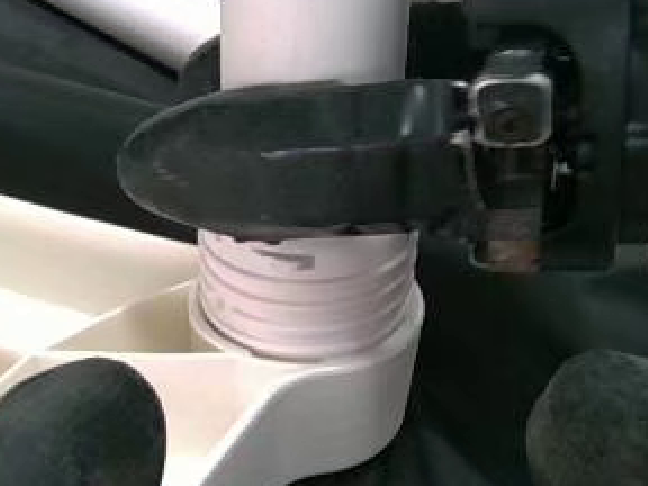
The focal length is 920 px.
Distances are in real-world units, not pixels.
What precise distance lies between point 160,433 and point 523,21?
0.098 m

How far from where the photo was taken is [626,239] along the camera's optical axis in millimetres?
173

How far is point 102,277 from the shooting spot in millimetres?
242

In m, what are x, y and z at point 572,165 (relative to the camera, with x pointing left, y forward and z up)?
(-0.043, 0.164, 0.013)

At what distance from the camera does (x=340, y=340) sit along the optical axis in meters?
0.203

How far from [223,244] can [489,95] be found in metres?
0.067

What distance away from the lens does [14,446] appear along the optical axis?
7.3cm

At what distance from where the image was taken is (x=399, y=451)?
0.239 m

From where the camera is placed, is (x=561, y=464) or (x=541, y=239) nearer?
(x=561, y=464)

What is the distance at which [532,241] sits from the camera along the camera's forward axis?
0.171 m

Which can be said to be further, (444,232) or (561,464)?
(444,232)

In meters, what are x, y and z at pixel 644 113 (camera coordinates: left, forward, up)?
(-0.054, 0.160, 0.021)

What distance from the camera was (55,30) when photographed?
41.5 centimetres

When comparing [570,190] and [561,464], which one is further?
[570,190]

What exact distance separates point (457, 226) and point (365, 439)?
74 millimetres

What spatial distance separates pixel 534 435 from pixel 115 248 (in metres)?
0.160

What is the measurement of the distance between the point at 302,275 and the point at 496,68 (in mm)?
59

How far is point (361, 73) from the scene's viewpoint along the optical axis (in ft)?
0.592

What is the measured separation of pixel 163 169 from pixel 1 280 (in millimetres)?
96

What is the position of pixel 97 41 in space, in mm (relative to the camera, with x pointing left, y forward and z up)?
(99, 405, 87)

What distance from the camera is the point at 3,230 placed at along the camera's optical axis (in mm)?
250
